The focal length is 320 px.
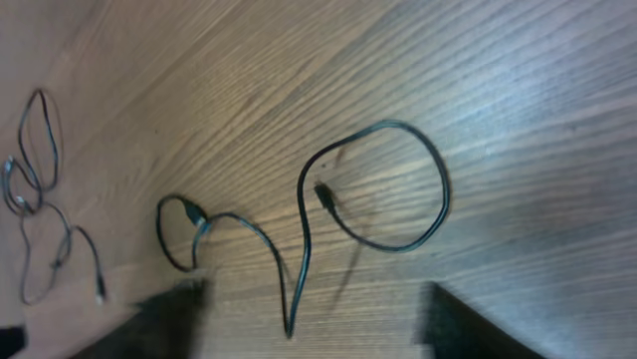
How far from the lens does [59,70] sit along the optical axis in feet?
1.816

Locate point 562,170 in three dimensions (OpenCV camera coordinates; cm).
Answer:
(15.9, -0.5, 20.5)

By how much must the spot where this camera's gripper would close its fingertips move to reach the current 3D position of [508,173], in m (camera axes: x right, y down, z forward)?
(0.133, -0.038, 0.126)

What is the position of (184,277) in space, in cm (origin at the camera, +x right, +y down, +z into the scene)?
(-17.1, 13.0, 41.9)

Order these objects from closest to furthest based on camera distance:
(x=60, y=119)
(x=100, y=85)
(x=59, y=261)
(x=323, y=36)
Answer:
(x=323, y=36) < (x=100, y=85) < (x=60, y=119) < (x=59, y=261)

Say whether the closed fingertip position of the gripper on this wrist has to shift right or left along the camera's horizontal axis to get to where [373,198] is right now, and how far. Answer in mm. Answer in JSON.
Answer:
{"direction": "right", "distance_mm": 49}

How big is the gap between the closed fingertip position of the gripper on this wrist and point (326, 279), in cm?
22.0

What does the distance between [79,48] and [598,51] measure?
2.128 feet

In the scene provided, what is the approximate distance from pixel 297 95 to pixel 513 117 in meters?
0.179

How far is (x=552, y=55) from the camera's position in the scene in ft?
0.665

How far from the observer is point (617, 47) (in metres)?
0.187

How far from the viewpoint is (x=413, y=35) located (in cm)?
24.6

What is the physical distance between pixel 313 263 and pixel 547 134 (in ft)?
0.709

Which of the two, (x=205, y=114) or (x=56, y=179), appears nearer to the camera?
(x=205, y=114)

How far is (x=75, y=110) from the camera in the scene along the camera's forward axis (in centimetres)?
53.6

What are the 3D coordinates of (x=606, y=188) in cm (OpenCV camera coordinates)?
(17.7, 0.7, 19.5)

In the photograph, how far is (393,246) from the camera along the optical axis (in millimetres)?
268

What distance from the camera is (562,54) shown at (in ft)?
0.656

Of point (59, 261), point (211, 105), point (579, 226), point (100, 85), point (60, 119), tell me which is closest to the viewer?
point (579, 226)

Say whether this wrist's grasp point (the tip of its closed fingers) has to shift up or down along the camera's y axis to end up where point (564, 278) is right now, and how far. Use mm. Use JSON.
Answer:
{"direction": "down", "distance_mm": 31}

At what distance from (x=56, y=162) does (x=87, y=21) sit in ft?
0.872

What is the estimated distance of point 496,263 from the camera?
0.230 meters

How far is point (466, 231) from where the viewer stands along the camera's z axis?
23.8 cm

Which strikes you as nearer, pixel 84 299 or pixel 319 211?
pixel 319 211

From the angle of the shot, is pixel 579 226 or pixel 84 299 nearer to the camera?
pixel 579 226

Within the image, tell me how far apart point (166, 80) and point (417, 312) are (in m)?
0.383

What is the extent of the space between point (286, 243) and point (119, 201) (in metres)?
0.311
